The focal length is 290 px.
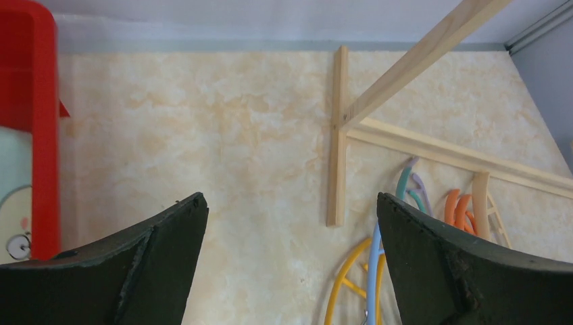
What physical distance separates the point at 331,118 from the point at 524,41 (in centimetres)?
60.8

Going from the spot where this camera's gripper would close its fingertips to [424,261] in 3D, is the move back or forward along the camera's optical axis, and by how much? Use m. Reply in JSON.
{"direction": "back", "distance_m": 0.054}

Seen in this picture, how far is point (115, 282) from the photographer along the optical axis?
0.073 metres

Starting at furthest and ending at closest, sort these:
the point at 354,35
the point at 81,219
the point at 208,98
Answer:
1. the point at 354,35
2. the point at 208,98
3. the point at 81,219

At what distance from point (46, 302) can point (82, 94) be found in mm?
320

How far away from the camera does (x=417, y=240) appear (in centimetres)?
10.1

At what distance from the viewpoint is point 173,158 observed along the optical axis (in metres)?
0.318

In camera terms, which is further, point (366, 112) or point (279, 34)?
point (279, 34)

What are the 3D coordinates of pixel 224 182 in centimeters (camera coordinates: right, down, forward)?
(-7.6, 2.3, 33.1)

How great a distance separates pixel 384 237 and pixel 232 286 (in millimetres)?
214

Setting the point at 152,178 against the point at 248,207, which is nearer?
the point at 152,178

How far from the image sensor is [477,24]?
223mm

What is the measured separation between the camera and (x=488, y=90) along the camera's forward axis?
59.0cm

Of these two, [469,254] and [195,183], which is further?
[195,183]

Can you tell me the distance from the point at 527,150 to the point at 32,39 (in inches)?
30.26

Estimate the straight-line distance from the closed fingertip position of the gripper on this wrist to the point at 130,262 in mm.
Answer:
83

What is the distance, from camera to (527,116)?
61.2cm

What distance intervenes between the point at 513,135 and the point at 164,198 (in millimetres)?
637

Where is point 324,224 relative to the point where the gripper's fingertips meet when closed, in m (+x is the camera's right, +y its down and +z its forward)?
(0.041, 0.057, 0.211)

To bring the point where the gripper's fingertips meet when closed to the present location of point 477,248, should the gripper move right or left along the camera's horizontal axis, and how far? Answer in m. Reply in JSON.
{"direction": "right", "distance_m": 0.051}

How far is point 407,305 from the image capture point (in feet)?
0.360

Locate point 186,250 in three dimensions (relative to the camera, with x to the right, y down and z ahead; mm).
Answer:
(-44, 36, 121)

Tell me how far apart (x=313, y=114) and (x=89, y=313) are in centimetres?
36.4

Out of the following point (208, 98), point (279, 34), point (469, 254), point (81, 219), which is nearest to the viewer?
point (469, 254)

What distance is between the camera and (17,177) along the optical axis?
25.6 cm

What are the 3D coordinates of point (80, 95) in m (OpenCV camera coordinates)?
(-0.222, -0.071, 0.303)

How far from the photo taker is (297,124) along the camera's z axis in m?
0.391
